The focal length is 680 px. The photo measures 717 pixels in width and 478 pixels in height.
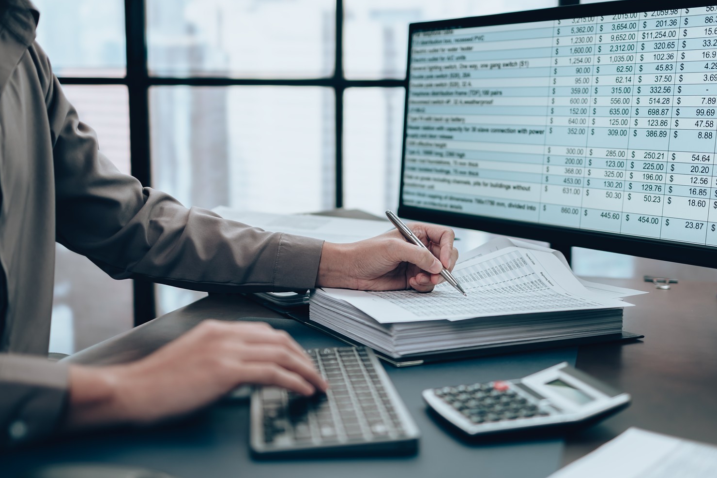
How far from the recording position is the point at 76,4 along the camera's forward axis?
6.54 ft

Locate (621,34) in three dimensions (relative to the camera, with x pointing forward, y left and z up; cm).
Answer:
(98, -39, 30)

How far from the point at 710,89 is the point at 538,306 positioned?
0.37 metres

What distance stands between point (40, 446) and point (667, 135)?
2.77ft

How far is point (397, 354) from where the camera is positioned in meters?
0.79

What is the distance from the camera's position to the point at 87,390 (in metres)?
0.57

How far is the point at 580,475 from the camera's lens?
0.50 metres

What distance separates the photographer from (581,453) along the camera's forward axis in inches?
22.5

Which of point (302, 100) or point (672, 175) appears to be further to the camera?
point (302, 100)

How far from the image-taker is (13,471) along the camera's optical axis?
0.54 metres

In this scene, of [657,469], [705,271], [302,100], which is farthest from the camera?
[302,100]

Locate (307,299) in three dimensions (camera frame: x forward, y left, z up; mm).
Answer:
(1046, 77, -93)

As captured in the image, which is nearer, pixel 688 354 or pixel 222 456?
pixel 222 456

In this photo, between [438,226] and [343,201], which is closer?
[438,226]

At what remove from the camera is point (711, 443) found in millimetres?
582

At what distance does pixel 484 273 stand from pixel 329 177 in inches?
36.9

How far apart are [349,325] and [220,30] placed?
1.27 metres

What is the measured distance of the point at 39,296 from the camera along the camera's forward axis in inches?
37.8

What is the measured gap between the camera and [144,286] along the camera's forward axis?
6.71 ft

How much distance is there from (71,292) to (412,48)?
1408 millimetres

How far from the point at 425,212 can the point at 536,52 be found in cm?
35

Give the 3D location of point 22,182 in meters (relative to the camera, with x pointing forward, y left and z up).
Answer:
(0.91, 0.43, 0.07)

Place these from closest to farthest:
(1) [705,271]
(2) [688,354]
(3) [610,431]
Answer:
(3) [610,431], (2) [688,354], (1) [705,271]
